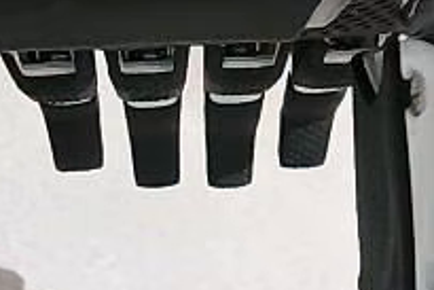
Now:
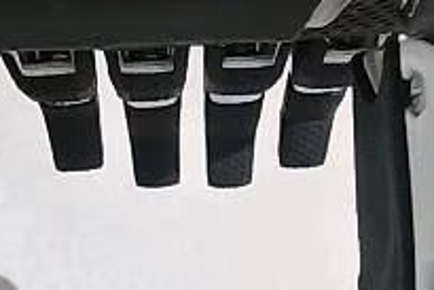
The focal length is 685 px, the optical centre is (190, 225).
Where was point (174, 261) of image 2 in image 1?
out of view
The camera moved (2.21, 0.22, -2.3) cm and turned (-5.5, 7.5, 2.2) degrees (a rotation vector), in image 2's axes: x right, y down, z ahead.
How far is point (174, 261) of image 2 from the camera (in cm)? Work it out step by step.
In image 1: out of view, so can't triangulate
Depth by eye ≈ 68.7 cm
